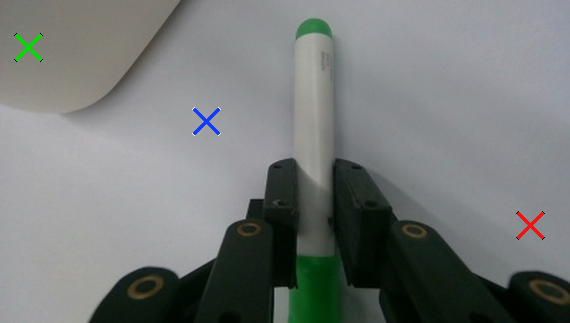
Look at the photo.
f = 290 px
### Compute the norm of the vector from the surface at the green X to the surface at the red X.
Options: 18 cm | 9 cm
18 cm

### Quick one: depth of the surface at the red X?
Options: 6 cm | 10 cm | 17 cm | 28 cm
10 cm

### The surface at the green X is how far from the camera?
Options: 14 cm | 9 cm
9 cm

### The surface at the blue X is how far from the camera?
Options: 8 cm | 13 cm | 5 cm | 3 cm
13 cm

